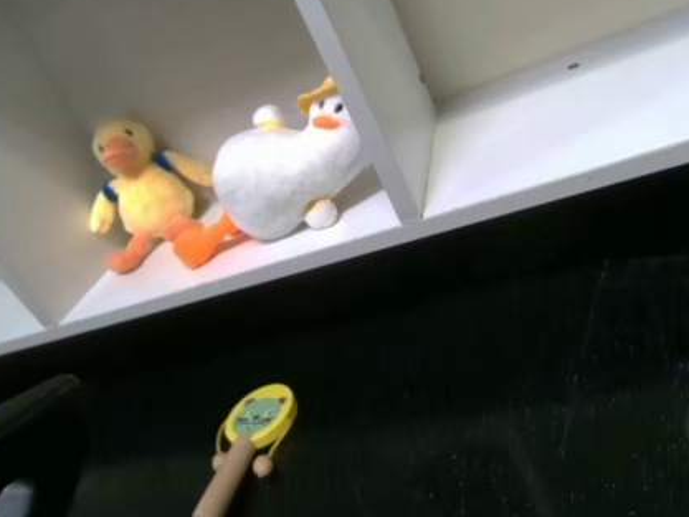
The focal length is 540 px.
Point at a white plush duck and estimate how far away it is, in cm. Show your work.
Position in the image: (286, 167)
Opposite edges: (241, 134), (285, 235)
Apparent size = sqrt((285 - 241)**2 + (235 - 134)**2) = 110 px
Real size ~ 7.4 cm
Distance = focal length * real size / apparent size = 540 * 7.4 / 110 = 36.3 cm
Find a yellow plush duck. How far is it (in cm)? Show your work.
Position in the image: (146, 192)
Opposite edges: (97, 195), (191, 199)
Apparent size = sqrt((191 - 97)**2 + (199 - 195)**2) = 94 px
Real size ~ 8.4 cm
Distance = focal length * real size / apparent size = 540 * 8.4 / 94 = 48.3 cm
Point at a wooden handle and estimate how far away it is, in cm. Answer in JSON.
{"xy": [227, 478], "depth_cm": 31.4}
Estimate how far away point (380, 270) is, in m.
0.458
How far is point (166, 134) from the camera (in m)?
0.496
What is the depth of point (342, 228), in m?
0.343
